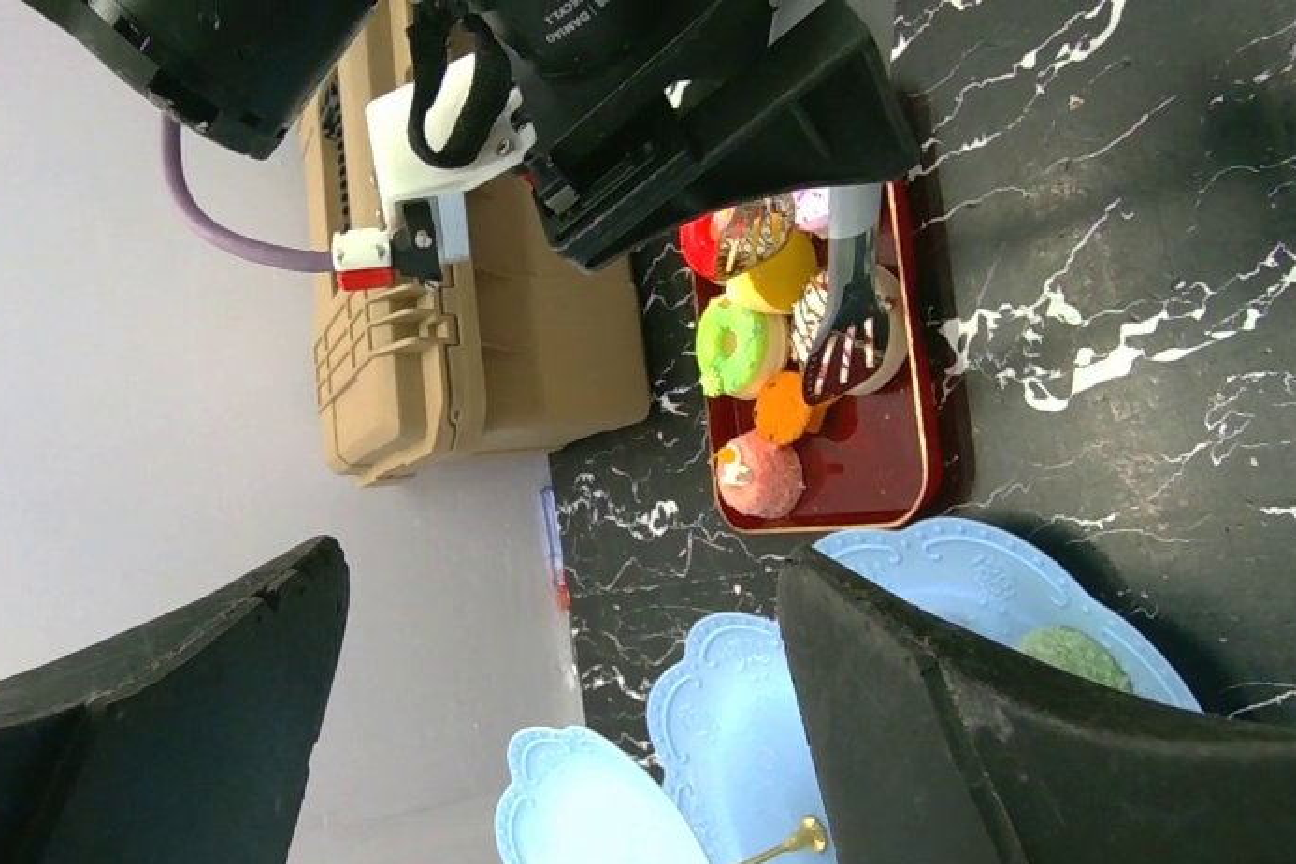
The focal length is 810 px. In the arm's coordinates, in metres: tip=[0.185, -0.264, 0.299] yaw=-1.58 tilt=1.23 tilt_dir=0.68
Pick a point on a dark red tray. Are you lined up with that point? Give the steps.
Dark red tray: at (870, 462)
Going straight down, the gripper lands at: (1260, 482)
Offset right in the picture ≈ -0.175 m
Offset up in the picture ≈ -0.003 m
Picture right, in the arm's axes = (cos(yaw), sin(yaw)) = (cos(-1.58), sin(-1.58)) = (-0.009, -1.000)
Picture up, in the arm's axes = (-sin(yaw), cos(yaw)) = (1.000, -0.009)
Move = offset right × picture right + offset up × picture up = -0.175 × (-0.009, -1.000) + (-0.003) × (1.000, -0.009) = (-0.001, 0.175) m
New position = tip + move = (0.185, -0.264) + (-0.001, 0.175) = (0.184, -0.089) m
Length of the move = √((-0.001)² + 0.175²) = 0.175 m
Lined up (within 0.02 m)? 0.175 ≥ 0.02, so no
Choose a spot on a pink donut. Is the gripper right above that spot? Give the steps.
Pink donut: at (754, 466)
Going straight down, the gripper lands at: (1260, 482)
Offset right in the picture ≈ -0.239 m
Offset up in the picture ≈ -0.008 m
Picture right, in the arm's axes = (cos(yaw), sin(yaw)) = (cos(-1.58), sin(-1.58)) = (-0.009, -1.000)
Picture up, in the arm's axes = (-sin(yaw), cos(yaw)) = (1.000, -0.009)
Move = offset right × picture right + offset up × picture up = -0.239 × (-0.009, -1.000) + (-0.008) × (1.000, -0.009) = (-0.006, 0.239) m
New position = tip + move = (0.185, -0.264) + (-0.006, 0.239) = (0.179, -0.025) m
Length of the move = √((-0.006)² + 0.239²) = 0.239 m
Lined up (within 0.02 m)? 0.239 ≥ 0.02, so no
